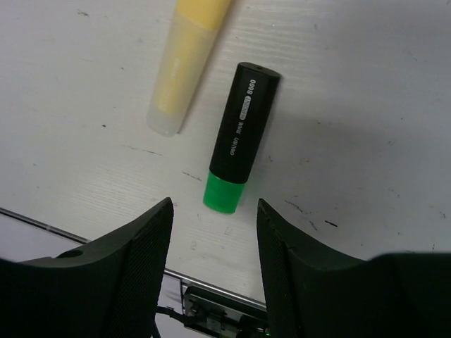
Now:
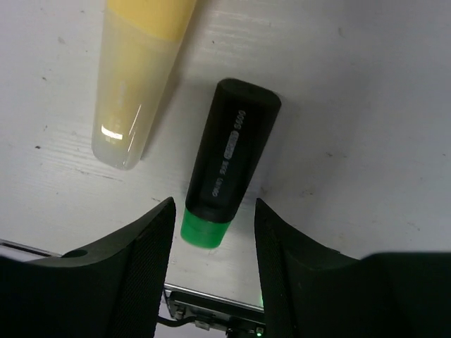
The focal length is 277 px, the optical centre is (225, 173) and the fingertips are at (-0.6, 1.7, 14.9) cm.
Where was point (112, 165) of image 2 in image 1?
[158, 132]
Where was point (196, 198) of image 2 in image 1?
[218, 159]
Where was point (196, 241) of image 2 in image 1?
[216, 203]
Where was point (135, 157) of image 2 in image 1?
[175, 127]
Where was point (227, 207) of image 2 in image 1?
[242, 167]
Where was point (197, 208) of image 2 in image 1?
[218, 168]
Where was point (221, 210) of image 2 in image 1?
[237, 170]
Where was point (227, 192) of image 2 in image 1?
[242, 151]
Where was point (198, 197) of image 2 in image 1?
[219, 157]
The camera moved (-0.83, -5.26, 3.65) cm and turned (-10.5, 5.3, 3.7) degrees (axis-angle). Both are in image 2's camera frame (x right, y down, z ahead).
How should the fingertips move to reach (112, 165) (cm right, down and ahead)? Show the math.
Same point in image 1: (158, 132)
Lens distortion: small
Corrected for the turn = (158, 132) rotated by (10.5, -5.3, -3.7) degrees = (122, 82)
Disparity in y = 82 − 165 = -83 px
Pixels from centre = 82 − 173 = -91 px
Depth = (focal length × move down − pixels from centre × move ahead) ÷ disparity = (277 × (-5.26) − (-91) × 3.65) ÷ (-83) = (-1457.02 − (-332.15)) ÷ (-83) = -1124.87 ÷ (-83) = 13.6 cm
Right of the camera = (x − centre x) × depth ÷ focal length = (112 − 225) × 13.6 ÷ 277 = -5.5 cm
Down from the camera = (y − centre y) × depth ÷ focal length = (165 − 173) × 13.6 ÷ 277 = -0.4 cm
Offset = (right, down, depth) − fingertips = (-5.5, -0.4, 13.6) − (-0.6, 1.7, 14.9) = (-4.9, -2.1, -1.3) cm
Between the fingers? no
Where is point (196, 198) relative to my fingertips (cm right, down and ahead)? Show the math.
Same point in image 1: (218, 159)
Lens distortion: small
Corrected for the turn = (218, 159) rotated by (10.5, -5.3, -3.7) degrees = (189, 108)
Disparity in y = 108 − 198 = -90 px
Pixels from centre = 108 − 173 = -65 px
Depth = (focal length × move down − pixels from centre × move ahead) ÷ disparity = (277 × (-5.26) − (-65) × 3.65) ÷ (-90) = (-1457.02 − (-237.25)) ÷ (-90) = -1219.77 ÷ (-90) = 13.6 cm
Right of the camera = (x − centre x) × depth ÷ focal length = (196 − 225) × 13.6 ÷ 277 = -1.4 cm
Down from the camera = (y − centre y) × depth ÷ focal length = (198 − 173) × 13.6 ÷ 277 = 1.2 cm
Offset = (right, down, depth) − fingertips = (-1.4, 1.2, 13.6) − (-0.6, 1.7, 14.9) = (-0.8, -0.5, -1.3) cm
Between the fingers? maybe
